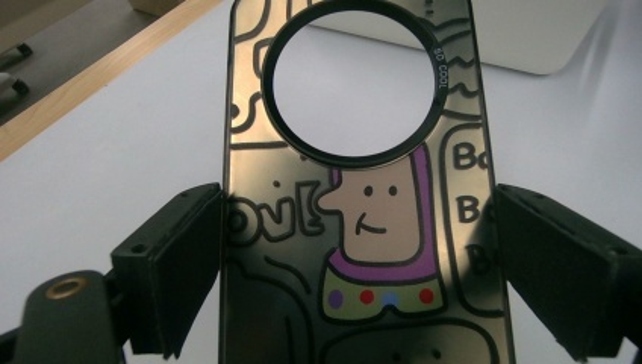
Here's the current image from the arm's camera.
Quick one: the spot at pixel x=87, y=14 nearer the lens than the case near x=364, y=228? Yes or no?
no
